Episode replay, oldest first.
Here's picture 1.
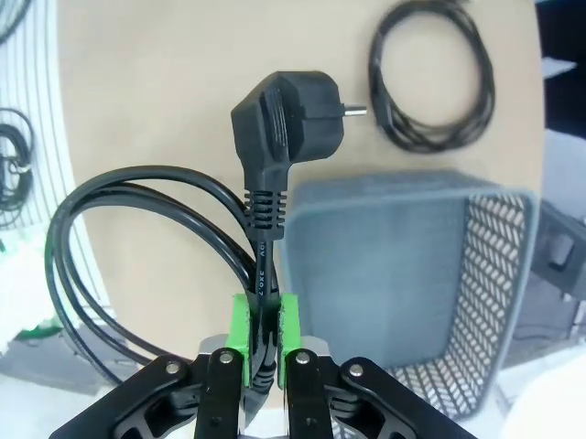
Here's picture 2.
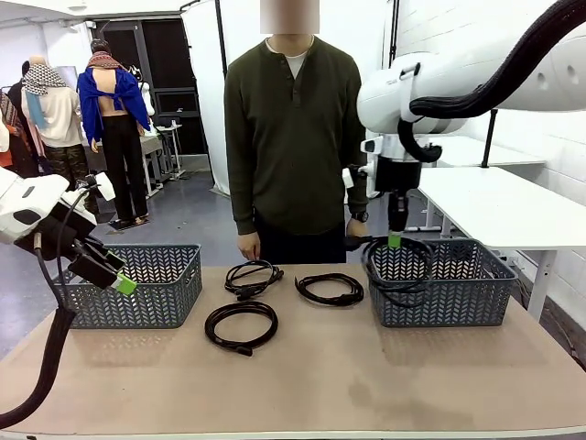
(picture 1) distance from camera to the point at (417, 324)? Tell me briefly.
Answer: Around 0.403 m.
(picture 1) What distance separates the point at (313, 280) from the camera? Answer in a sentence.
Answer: It's about 0.403 m away.
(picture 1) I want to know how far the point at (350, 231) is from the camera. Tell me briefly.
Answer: Roughly 0.374 m from the viewpoint.
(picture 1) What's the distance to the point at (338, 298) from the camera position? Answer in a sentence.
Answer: The camera is 0.405 m from the point at (338, 298).
